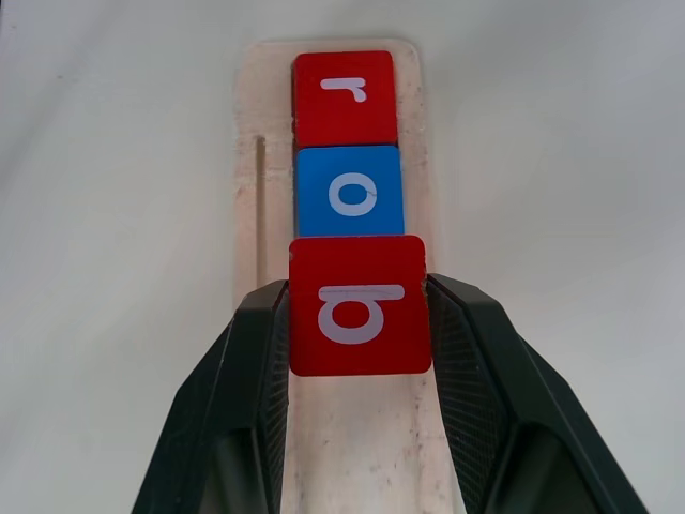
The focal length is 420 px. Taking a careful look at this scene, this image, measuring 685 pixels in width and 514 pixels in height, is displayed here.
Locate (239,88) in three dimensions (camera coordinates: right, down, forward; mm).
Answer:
(-33, -58, 144)

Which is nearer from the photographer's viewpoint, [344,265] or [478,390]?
[478,390]

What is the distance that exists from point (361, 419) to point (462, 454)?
0.055 meters

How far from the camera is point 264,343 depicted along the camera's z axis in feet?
0.231

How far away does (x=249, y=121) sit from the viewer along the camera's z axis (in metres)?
0.142

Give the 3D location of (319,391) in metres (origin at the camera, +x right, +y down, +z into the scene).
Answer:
(-0.005, 0.040, 0.125)

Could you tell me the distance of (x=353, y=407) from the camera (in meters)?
0.125

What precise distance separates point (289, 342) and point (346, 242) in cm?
2.7

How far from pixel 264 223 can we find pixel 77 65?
0.093 meters

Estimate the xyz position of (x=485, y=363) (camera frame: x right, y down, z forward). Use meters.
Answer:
(0.023, 0.017, 0.066)

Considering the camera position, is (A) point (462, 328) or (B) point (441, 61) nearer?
(A) point (462, 328)

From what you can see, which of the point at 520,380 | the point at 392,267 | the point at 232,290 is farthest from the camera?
the point at 232,290

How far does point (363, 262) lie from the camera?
100 millimetres

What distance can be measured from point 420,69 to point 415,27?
0.019 m

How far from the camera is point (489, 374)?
64mm

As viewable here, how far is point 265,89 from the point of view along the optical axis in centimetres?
14.3

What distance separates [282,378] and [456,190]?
0.090 metres

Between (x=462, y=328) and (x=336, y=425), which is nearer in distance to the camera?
(x=462, y=328)

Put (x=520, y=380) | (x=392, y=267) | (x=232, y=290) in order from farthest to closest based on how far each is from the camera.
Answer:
(x=232, y=290)
(x=392, y=267)
(x=520, y=380)

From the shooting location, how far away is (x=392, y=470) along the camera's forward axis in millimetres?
123

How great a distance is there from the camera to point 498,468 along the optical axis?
6.2 centimetres

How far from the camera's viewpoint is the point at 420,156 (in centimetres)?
13.9
